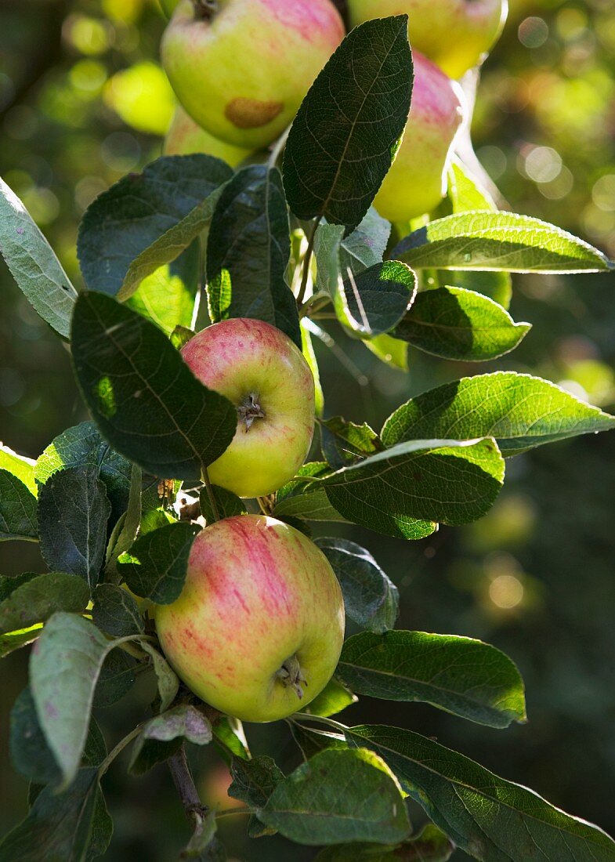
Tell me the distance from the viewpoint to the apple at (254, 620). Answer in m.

It's roughly 0.434 m from the lens.

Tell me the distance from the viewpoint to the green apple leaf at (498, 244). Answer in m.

It's roughly 0.484 m from the lens.

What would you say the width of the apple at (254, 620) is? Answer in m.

Probably around 0.067 m.

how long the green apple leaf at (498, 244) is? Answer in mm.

Around 75 mm long.

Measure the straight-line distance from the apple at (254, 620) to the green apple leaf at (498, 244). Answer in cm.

approx 16.1 cm

